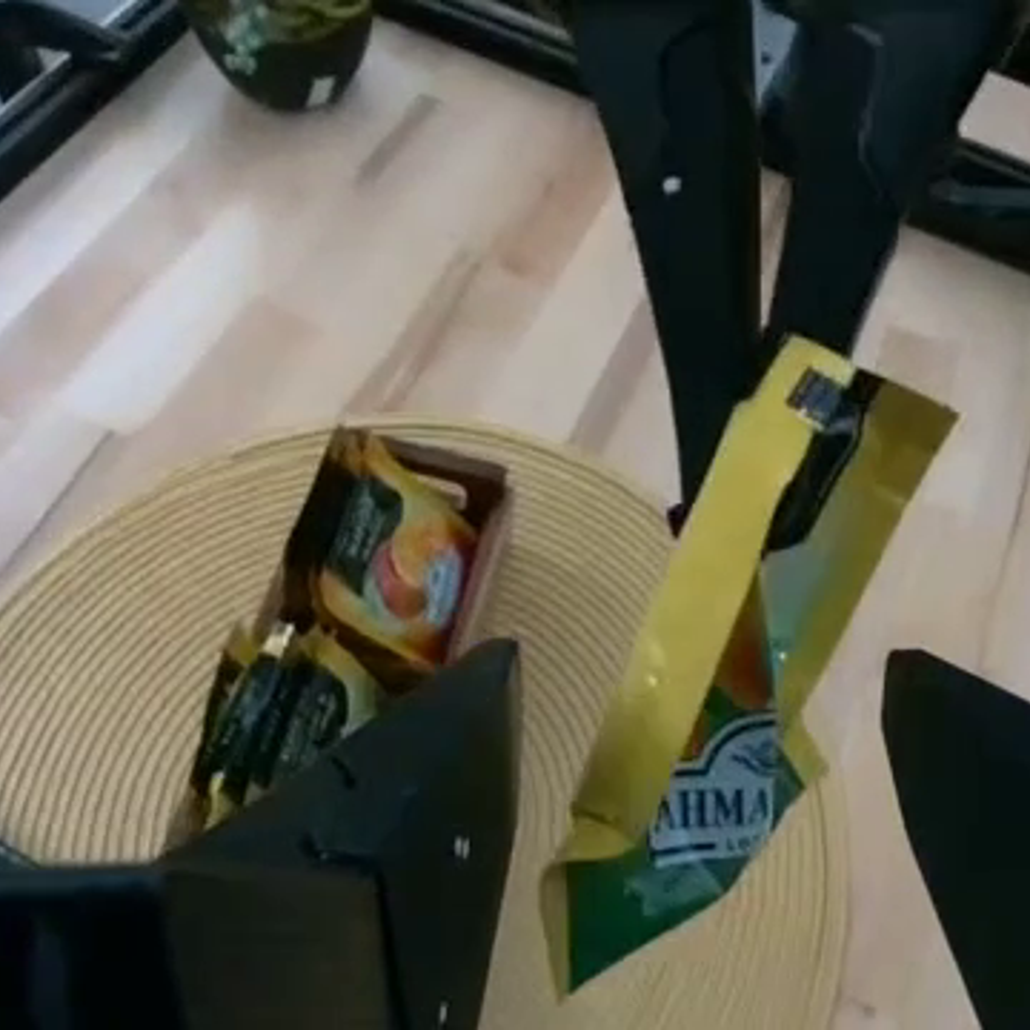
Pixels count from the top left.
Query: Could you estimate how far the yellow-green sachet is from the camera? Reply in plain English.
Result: I'd say 0.104 meters.
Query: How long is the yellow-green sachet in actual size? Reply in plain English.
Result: Around 0.072 meters, longest side.
